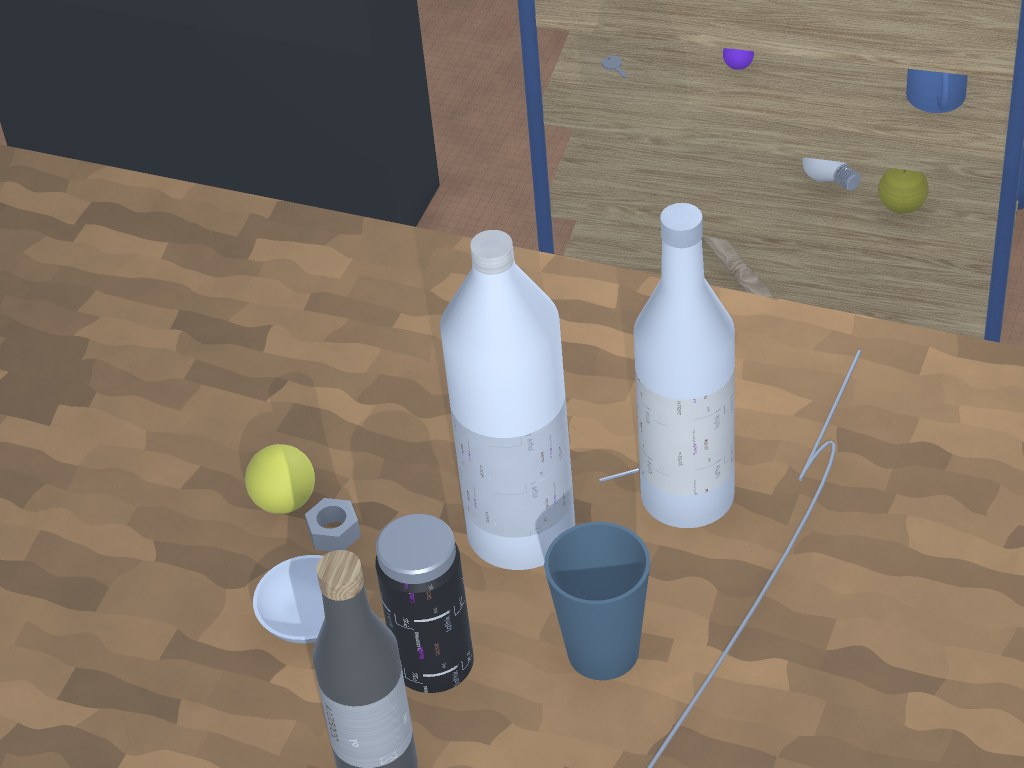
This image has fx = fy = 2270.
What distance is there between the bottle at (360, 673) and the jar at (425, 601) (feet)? As the crow flies, the bottle at (360, 673) to the jar at (425, 601) is 0.3 ft.
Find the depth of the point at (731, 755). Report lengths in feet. The point at (731, 755) is at a depth of 5.5 ft.
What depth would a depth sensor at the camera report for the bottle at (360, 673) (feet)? The camera is separated from the bottle at (360, 673) by 5.1 ft.
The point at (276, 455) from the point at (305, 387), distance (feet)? Going straight from the point at (276, 455) to the point at (305, 387) covers 0.5 ft.
